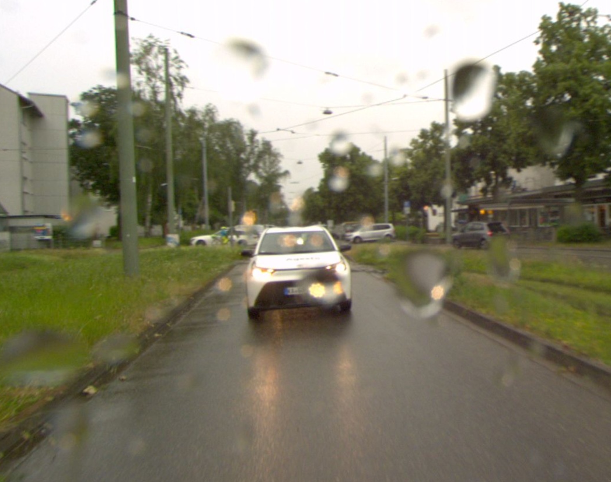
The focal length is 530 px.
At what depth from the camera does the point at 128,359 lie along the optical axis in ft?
24.8

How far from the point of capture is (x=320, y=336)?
8136 mm

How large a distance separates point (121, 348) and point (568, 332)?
5.93 meters

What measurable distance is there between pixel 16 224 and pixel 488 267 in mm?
34057

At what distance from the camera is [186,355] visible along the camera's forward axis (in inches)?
302

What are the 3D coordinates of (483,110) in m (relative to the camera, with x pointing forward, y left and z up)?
(35.20, -12.62, 9.16)

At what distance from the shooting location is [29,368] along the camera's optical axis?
235 inches

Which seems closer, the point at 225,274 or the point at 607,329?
the point at 607,329

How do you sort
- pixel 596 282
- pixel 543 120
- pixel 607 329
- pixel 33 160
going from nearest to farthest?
pixel 607 329
pixel 596 282
pixel 543 120
pixel 33 160

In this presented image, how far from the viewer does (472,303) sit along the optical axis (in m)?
8.48

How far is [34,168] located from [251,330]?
1878 inches

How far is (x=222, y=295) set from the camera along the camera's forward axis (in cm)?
1357

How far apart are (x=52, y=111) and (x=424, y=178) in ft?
106

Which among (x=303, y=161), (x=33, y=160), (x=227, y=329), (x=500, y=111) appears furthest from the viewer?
(x=303, y=161)

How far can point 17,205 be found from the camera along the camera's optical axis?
45.8 m

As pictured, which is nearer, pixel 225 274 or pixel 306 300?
pixel 306 300

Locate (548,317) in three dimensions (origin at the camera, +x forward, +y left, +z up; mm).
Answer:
(7392, -3682, -1167)

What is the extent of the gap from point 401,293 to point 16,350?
6.81m

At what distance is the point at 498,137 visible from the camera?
35763 mm

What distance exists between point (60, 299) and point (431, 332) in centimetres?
642

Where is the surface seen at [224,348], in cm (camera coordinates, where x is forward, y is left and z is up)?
(792, 98, -148)

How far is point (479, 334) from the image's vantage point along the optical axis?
7.03 m

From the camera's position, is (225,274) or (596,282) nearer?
(596,282)
